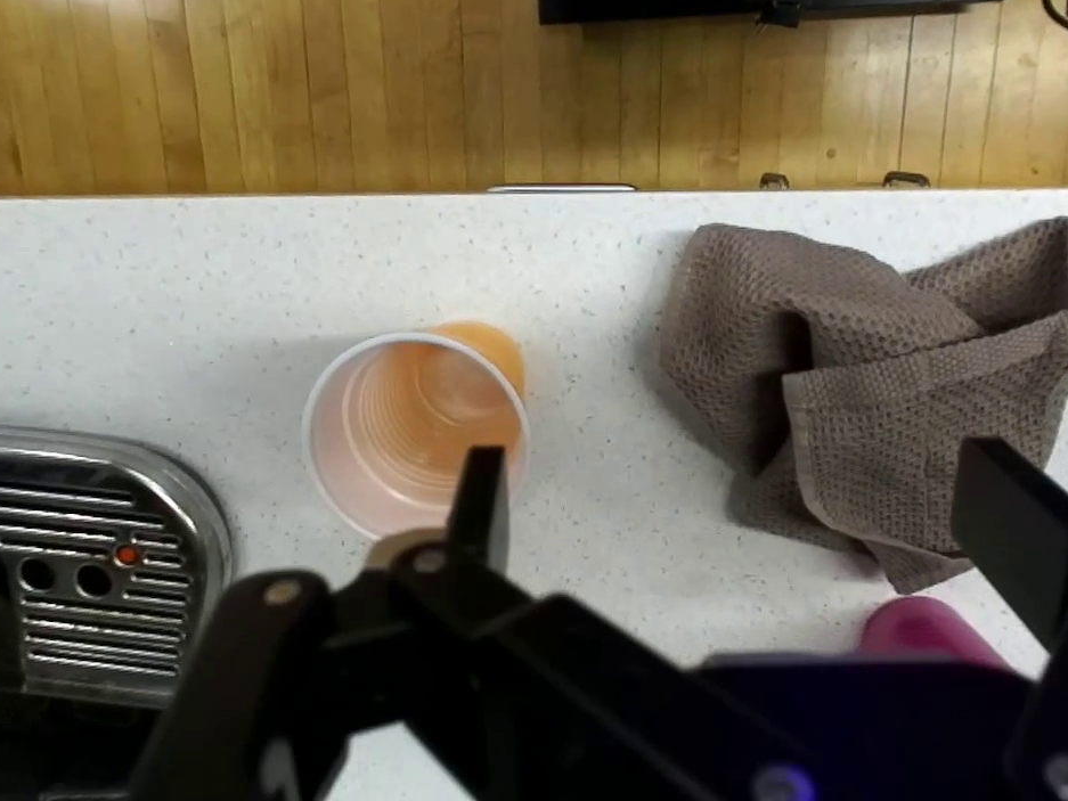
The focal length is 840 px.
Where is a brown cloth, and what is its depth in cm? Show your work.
Position in the image: (844, 364)
Opposite edges: (673, 280), (1056, 432)
Size in pixels = sqrt((1056 - 673)**2 + (432 - 280)**2) = 412 px
Real size ~ 18.9 cm
Depth = focal length * real size / size in pixels = 840 * 18.9 / 412 = 38.5 cm
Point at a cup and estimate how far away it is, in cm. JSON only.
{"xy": [417, 392], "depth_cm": 43.3}
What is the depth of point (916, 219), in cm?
41.5
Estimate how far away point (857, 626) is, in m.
0.470
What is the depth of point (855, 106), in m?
1.245
